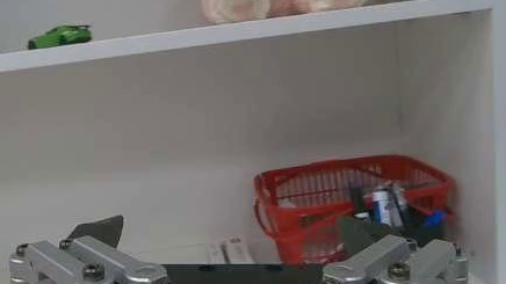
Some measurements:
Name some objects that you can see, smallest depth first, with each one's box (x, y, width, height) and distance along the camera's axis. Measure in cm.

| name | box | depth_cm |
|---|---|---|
| green toy car | [28, 26, 65, 24] | 51.3 |
| red plastic basket | [254, 155, 201, 109] | 58.5 |

